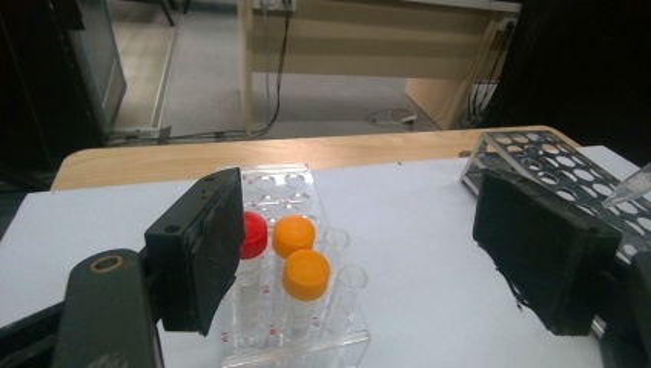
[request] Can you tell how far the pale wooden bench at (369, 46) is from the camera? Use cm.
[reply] about 152.1 cm
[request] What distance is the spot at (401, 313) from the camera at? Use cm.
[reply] about 27.1 cm
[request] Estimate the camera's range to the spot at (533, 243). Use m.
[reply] about 0.080 m
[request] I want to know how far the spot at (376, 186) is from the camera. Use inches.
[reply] about 15.6 in
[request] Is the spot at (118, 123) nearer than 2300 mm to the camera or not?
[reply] yes
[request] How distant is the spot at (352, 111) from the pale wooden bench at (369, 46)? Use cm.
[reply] about 55.7 cm
